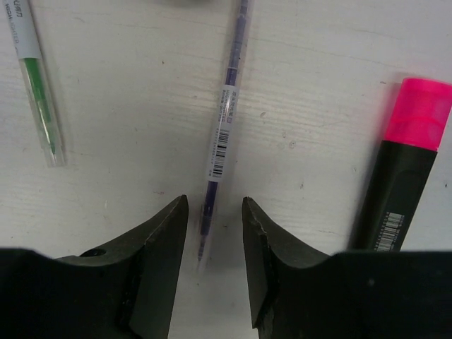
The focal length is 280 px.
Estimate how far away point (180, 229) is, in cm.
12.6
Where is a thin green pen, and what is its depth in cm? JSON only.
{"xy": [37, 82], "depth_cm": 13.8}
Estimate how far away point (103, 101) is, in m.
0.14
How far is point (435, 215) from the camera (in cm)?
15.7
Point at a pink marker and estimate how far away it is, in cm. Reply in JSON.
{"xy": [412, 140], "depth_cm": 13.5}
